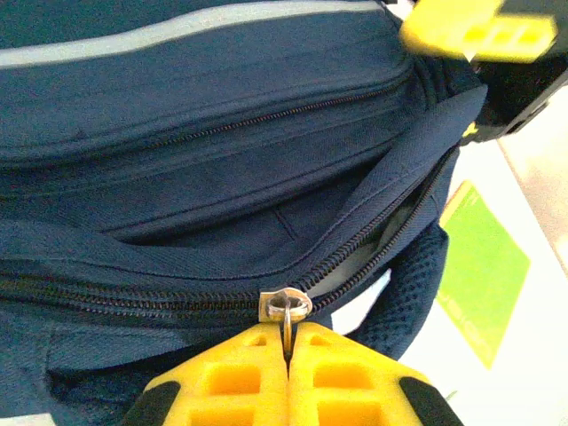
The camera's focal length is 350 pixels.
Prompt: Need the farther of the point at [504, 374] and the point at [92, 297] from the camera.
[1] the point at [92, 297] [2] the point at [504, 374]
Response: [2] the point at [504, 374]

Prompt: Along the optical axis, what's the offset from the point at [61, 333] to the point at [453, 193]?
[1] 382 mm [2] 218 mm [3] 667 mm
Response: [1] 382 mm

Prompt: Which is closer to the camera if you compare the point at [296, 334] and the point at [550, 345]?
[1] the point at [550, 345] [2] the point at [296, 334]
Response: [2] the point at [296, 334]

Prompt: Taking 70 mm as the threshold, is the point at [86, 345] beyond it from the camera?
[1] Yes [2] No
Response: [1] Yes

